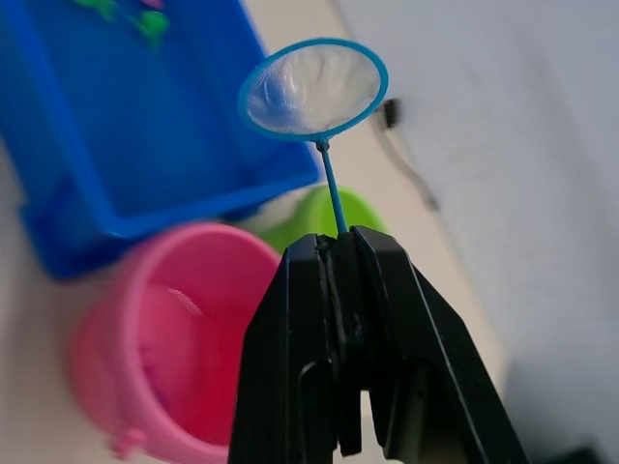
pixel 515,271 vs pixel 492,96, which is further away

Pixel 515,271

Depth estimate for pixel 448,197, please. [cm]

Approx. 62.0 cm

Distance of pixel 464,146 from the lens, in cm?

Approx. 57.7 cm

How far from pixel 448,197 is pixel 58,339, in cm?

Approx. 56.3 cm

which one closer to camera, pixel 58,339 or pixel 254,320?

Pixel 254,320

